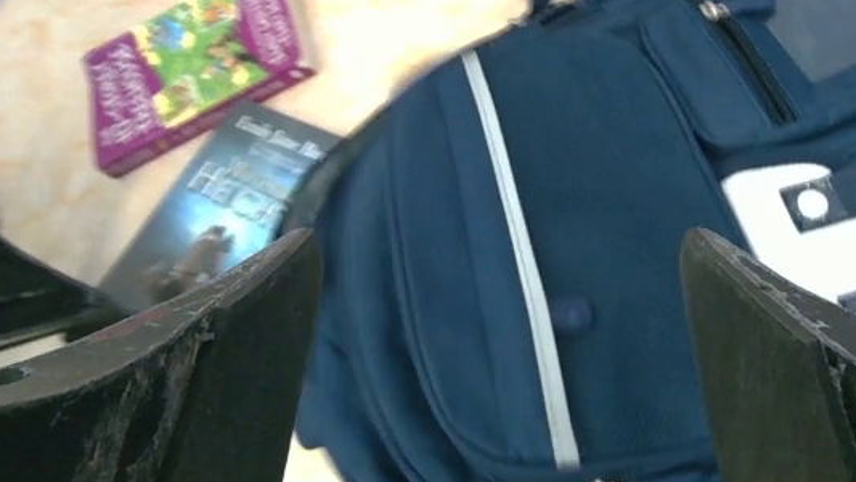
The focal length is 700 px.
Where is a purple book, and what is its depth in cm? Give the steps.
Location: (220, 50)
Endpoints: (92, 120), (301, 10)
Size in pixels = sqrt((301 - 92)^2 + (120 - 10)^2) = 236 px
Actual size: about 20.4 cm
Distance = focal length * actual size / size in pixels = 700 * 20.4 / 236 = 60.5 cm
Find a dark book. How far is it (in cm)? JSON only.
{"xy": [216, 219], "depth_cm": 50.1}
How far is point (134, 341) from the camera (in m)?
0.084
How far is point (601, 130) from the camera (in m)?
0.397
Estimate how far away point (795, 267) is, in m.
0.339
